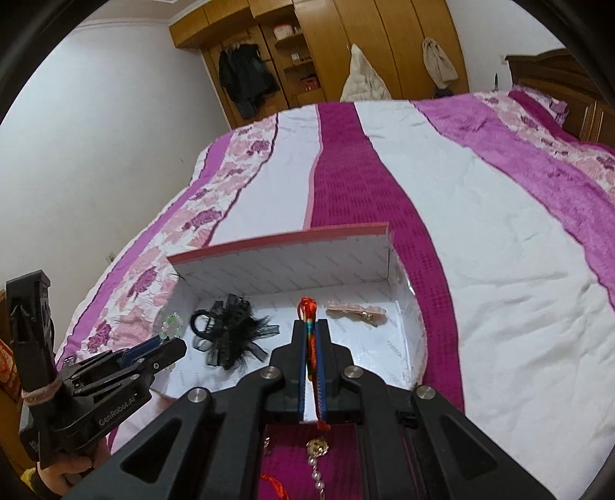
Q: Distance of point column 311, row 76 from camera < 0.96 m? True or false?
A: false
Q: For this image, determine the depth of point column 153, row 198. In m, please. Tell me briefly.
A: Its depth is about 1.62 m.
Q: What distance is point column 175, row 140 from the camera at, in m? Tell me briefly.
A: The depth is 1.80 m.
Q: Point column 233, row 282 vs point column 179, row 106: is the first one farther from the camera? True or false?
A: false
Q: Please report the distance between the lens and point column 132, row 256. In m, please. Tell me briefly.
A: I'd estimate 0.55 m.
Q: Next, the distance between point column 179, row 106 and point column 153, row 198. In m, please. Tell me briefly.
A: roughly 1.12 m
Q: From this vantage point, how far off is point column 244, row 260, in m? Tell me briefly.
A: It's 0.26 m away.
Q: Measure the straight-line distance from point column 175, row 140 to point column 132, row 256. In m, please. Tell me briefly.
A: About 1.91 m apart.
